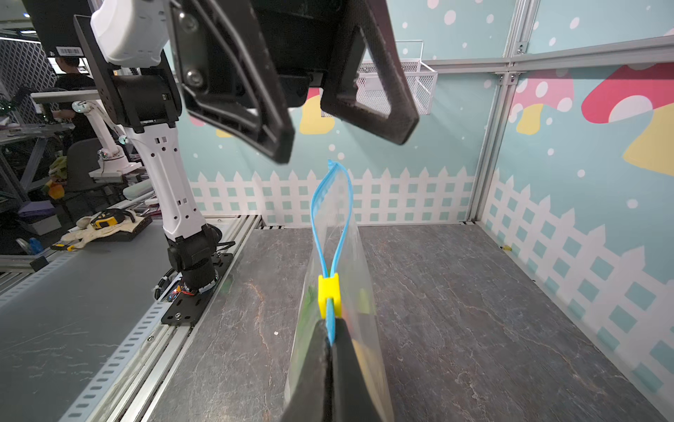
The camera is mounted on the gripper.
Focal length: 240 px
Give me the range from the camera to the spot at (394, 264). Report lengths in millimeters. 589 mm
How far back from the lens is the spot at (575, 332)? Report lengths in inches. 16 in
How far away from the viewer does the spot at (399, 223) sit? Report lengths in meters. 0.83 m
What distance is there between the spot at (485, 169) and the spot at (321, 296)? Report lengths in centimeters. 80 cm
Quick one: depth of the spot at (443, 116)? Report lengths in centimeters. 68 cm
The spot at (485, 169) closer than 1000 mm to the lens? Yes
